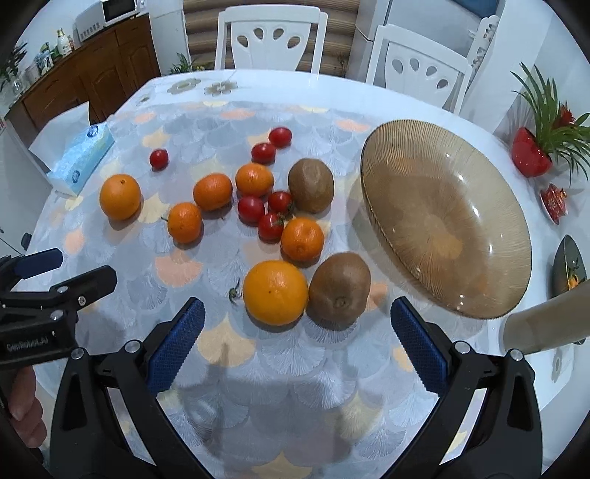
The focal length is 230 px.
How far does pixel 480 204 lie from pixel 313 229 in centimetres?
27.6

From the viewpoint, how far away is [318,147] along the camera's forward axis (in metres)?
0.307

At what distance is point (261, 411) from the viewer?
160 mm

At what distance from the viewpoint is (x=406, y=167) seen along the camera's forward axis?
0.956ft

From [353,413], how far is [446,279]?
0.608ft

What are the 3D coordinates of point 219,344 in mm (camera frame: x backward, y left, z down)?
(-187, 70, 99)

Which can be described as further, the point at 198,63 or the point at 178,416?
the point at 198,63

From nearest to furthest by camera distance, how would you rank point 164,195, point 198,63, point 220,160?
point 164,195
point 220,160
point 198,63

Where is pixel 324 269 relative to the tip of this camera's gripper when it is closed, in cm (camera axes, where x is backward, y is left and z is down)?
(-5.0, -2.2, -1.1)

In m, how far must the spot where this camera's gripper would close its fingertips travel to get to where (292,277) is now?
0.049

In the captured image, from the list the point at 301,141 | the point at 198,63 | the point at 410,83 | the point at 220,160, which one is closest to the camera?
the point at 220,160

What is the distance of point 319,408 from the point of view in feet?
0.541

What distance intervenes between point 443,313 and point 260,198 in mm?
251

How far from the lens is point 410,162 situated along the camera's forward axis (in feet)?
0.951

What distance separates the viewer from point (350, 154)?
30.5 cm

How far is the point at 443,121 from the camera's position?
1.403 feet

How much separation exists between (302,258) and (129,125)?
0.425 metres

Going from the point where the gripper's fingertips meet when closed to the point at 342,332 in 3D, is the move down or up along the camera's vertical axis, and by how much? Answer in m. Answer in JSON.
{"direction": "down", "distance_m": 0.054}

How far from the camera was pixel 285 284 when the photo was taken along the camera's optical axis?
174 millimetres

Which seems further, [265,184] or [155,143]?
[155,143]

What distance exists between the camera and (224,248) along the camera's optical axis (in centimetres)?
23.1

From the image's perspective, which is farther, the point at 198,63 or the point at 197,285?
the point at 198,63

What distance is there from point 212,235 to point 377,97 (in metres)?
0.465

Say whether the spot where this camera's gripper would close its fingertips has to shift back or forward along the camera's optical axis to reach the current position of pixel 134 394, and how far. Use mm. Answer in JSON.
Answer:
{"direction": "back", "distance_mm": 88}

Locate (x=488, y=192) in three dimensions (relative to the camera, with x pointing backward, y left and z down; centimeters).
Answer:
(-25.2, -29.6, -6.8)

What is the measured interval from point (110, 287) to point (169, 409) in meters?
0.140

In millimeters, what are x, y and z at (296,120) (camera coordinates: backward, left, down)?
(-329, -1, -186)
